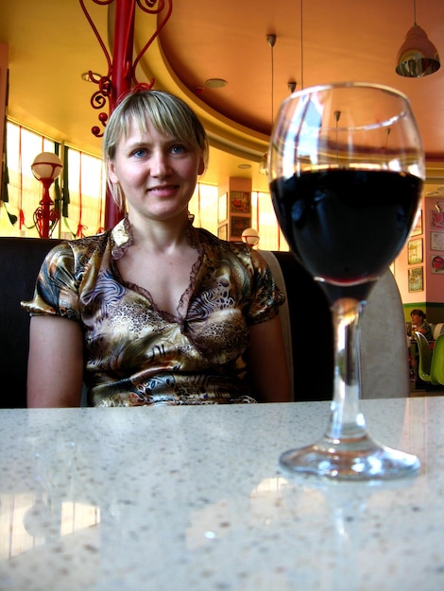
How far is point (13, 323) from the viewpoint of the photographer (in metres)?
1.39

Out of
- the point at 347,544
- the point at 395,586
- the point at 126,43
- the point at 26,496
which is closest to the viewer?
the point at 395,586

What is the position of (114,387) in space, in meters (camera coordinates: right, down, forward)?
(-0.21, 0.18, 1.23)

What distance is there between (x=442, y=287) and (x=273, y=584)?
40.4ft

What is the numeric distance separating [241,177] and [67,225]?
10.2ft

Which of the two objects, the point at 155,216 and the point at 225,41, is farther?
the point at 225,41

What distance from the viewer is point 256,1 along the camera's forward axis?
5.56 meters

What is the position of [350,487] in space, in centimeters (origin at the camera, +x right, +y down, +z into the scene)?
(7, 10, 33)

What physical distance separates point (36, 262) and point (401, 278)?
11.8 m

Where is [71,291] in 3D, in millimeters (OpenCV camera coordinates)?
(-303, -9, 1286)

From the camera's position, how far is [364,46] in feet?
21.0

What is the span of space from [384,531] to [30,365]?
3.68ft

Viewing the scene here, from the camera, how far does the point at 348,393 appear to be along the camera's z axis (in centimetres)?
39

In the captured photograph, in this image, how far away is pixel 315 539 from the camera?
10.1 inches

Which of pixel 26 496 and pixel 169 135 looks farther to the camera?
pixel 169 135

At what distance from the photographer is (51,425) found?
1.81ft

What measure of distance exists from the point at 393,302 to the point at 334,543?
1.38 m

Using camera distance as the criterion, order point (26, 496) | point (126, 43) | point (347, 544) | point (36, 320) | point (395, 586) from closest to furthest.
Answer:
point (395, 586), point (347, 544), point (26, 496), point (36, 320), point (126, 43)

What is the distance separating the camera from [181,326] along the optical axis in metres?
1.24

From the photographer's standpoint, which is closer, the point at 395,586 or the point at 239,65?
the point at 395,586

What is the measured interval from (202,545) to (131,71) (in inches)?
92.6

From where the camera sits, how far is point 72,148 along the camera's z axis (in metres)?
9.15

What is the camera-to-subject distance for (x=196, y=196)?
37.3 ft
